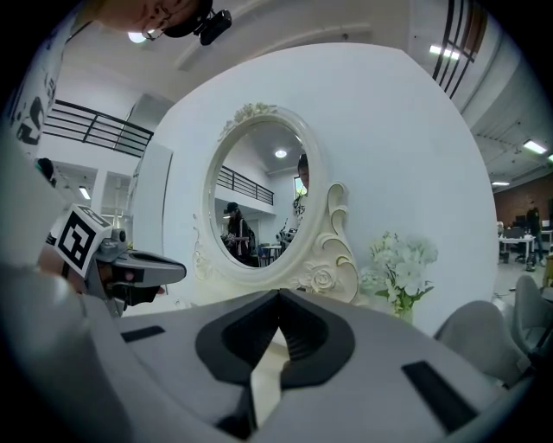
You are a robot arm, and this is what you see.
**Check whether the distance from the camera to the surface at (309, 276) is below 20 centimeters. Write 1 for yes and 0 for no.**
0

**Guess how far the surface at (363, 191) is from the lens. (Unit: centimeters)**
29.0 centimeters

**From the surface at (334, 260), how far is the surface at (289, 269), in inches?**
4.8 inches

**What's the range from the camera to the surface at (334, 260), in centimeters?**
29.4 centimeters

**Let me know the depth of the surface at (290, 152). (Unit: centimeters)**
39.9 centimeters

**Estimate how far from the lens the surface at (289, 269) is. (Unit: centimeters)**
33.6 centimeters

